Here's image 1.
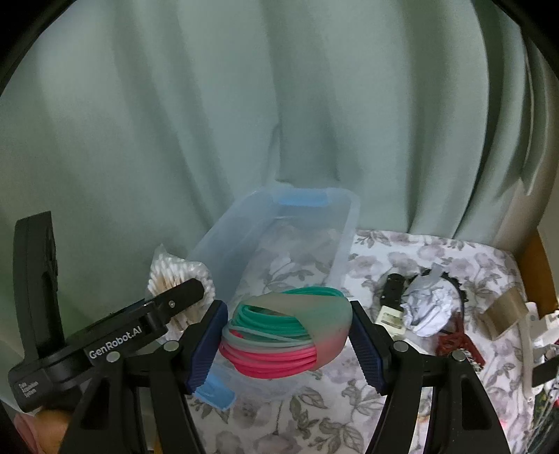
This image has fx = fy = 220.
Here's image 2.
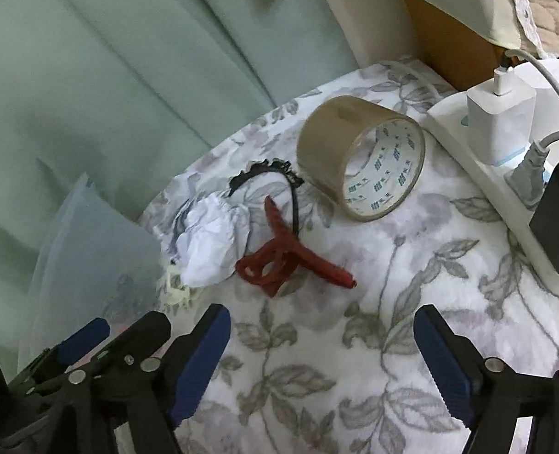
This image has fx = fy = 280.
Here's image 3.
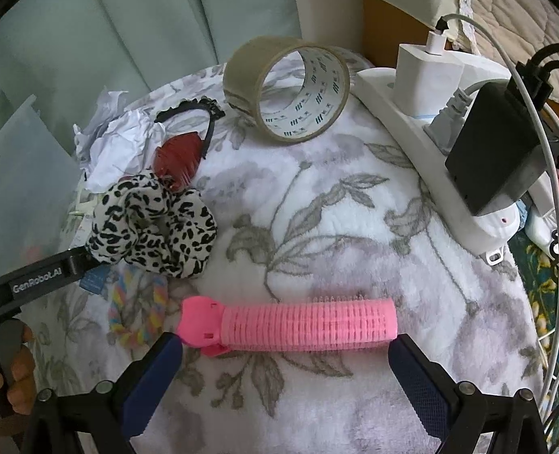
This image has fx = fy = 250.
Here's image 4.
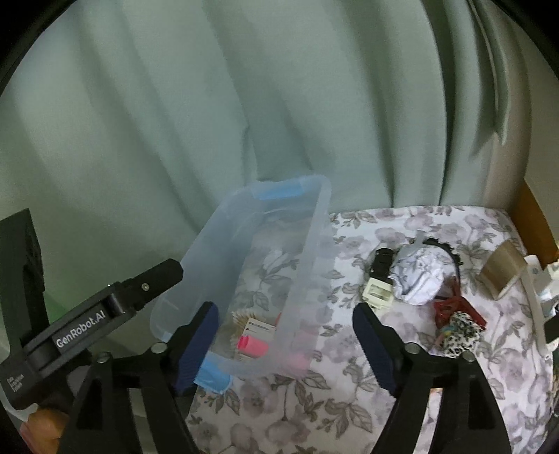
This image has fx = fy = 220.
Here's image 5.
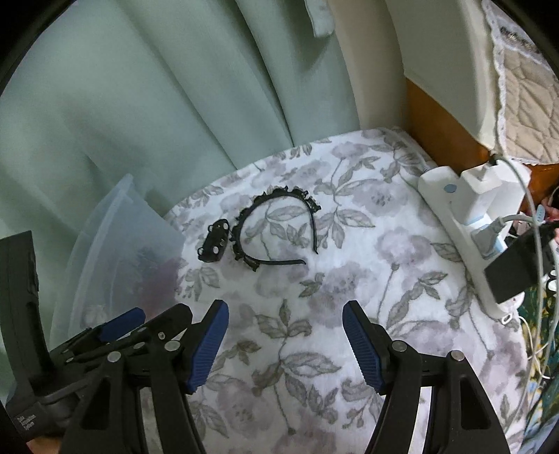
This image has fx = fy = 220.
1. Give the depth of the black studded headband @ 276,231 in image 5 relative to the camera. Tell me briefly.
I'd estimate 11.5 in.
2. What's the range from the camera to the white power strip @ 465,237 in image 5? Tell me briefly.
The depth is 6.1 in.
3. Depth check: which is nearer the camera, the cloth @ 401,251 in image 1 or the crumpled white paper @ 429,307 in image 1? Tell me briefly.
Pretty sure it's the crumpled white paper.
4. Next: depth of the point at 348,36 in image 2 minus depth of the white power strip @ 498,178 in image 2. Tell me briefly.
Roughly 6.3 in farther from the camera.
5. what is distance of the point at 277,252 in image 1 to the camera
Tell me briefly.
Its depth is about 19.2 in.
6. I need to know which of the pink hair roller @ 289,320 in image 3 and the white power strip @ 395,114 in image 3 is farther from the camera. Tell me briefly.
The white power strip lies farther out.
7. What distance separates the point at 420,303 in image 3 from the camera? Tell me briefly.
The point at 420,303 in image 3 sits about 4.5 in away.
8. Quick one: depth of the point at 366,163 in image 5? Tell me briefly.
Its depth is about 11.4 in.
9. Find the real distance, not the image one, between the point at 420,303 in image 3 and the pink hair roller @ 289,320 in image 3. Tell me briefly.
roughly 2.9 in
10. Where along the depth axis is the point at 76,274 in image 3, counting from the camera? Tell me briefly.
Estimated at 4.4 in.
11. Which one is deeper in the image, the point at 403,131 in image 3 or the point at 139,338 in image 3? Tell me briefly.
That would be the point at 403,131 in image 3.
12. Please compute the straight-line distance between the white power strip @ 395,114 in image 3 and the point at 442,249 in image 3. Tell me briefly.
My estimate is 4.2 in.
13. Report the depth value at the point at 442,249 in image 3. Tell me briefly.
I'd say 5.0 in.
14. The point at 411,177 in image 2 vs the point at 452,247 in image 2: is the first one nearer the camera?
no
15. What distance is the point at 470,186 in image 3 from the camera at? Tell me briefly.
It's roughly 4.1 in from the lens.
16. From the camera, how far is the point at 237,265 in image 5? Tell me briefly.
Estimated at 11.5 in.
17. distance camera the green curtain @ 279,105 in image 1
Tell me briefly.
13.0 in, roughly.
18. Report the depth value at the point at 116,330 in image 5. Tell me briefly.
Maybe 5.8 in.
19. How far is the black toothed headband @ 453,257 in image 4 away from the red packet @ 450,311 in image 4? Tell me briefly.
That's roughly 5.1 in.
